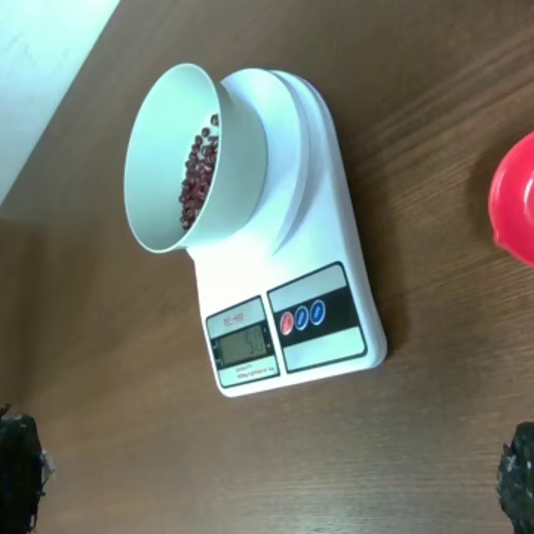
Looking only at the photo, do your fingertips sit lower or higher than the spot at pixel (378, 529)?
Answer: higher
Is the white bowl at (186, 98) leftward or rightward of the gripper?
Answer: left
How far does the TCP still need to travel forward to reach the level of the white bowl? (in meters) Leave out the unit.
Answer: 0.281
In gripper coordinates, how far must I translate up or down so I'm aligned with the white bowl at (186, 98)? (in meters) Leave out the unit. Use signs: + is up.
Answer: 0.039
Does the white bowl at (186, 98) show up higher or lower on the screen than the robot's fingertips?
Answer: higher
